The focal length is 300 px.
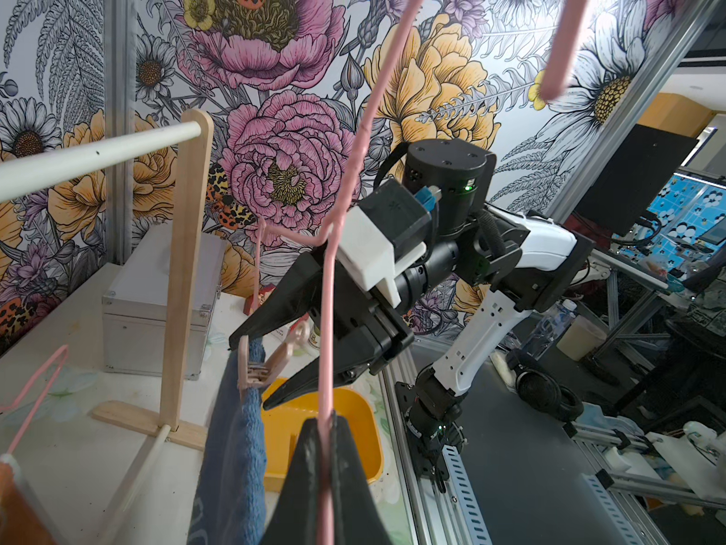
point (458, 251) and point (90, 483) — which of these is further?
point (90, 483)

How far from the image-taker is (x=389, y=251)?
5.89 inches

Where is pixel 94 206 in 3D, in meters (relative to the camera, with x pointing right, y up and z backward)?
(-0.588, 0.135, -0.599)

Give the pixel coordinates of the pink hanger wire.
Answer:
(328,306)

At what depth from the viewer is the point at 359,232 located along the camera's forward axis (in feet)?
0.499

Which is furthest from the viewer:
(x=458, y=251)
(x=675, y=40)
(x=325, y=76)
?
(x=675, y=40)

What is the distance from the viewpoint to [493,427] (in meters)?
0.795

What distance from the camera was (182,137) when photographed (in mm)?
229

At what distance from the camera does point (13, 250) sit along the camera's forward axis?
42.6cm

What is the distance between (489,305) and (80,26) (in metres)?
0.810

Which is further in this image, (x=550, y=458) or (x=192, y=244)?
(x=550, y=458)

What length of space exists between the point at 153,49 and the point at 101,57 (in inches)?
3.64

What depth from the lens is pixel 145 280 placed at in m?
0.477

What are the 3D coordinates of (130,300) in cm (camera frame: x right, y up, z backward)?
(-36.1, -4.1, -43.6)

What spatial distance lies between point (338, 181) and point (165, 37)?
43.3 cm

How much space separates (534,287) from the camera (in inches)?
19.46

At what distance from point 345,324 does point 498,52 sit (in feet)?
2.220

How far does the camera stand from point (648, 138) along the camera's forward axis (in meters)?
0.785
